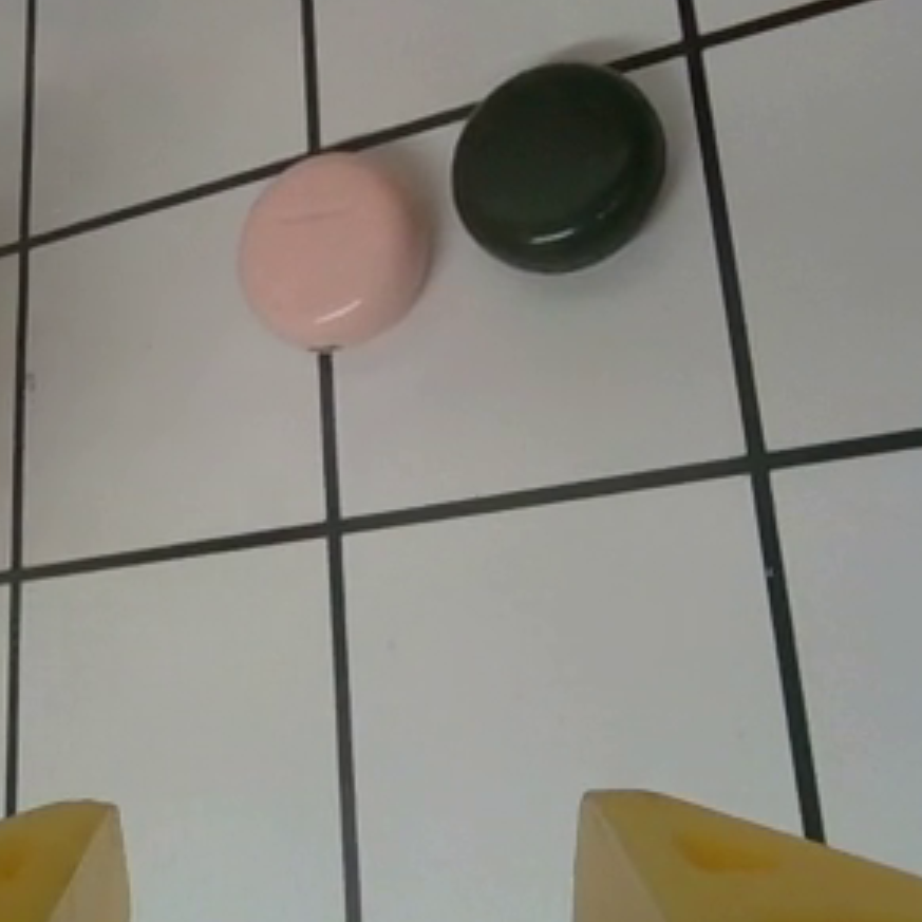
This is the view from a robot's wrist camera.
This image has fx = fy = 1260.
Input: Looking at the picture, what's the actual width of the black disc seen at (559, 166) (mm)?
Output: Approximately 47 mm.
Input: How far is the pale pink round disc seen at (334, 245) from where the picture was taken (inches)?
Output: Its depth is about 11.8 in.
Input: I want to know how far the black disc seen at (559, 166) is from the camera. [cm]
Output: The depth is 27.7 cm.
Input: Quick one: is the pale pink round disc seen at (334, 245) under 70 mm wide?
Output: Yes.
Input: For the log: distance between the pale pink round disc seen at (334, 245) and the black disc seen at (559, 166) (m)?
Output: The distance is about 0.056 m.
